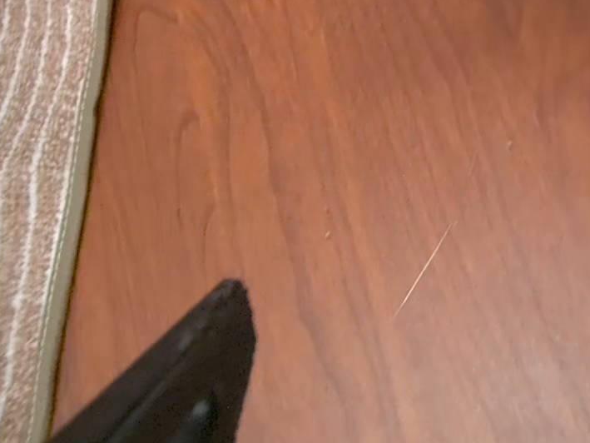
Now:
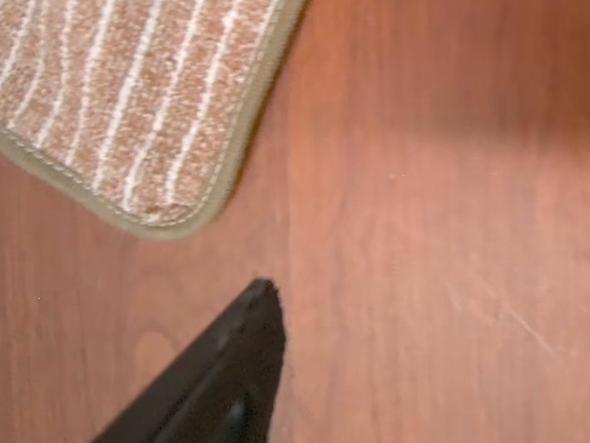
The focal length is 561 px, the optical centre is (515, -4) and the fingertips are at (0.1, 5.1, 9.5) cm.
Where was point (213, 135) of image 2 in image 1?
[21, 396]
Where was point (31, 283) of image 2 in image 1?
out of view
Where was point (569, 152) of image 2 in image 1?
[264, 339]
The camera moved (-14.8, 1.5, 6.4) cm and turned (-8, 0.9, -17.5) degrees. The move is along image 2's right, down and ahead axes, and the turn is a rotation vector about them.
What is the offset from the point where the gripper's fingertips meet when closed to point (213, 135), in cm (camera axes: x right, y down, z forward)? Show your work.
Match in image 1: (21, 396)
Lens distortion: small
Without the rotation = (21, 396) rotated by (8, -0.9, 17.5) degrees = (-43, 140)
Disparity in x = -43 - 213 = -256 px
Pixels from centre = -43 - 515 = -558 px
Depth = (focal length * move right - pixels from centre * move ahead) / disparity = (561 * (-14.8) - (-558) * 6.4) / (-256) = (-8302.8 - (-3571.2)) / (-256) = -4731.6 / (-256) = 18.5 cm
Right of the camera ≈ -10.0 cm
Down from the camera ≈ 4.3 cm
Offset = (right, down, depth) - fingertips = (-10.0, 4.3, 18.5) - (0.1, 5.1, 9.5) = (-10.1, -0.8, 9.0) cm
Between the fingers? no
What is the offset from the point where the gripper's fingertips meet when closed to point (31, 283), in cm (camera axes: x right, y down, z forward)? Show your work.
Match in image 1: out of view, so can't triangulate
Depth by eye ≈ 20.2 cm
Right of the camera ≈ -17.5 cm
Down from the camera ≈ 9.7 cm
Offset = (right, down, depth) - fingertips = (-17.5, 9.7, 20.2) - (0.1, 5.1, 9.5) = (-17.6, 4.6, 10.7) cm
Between the fingers? no
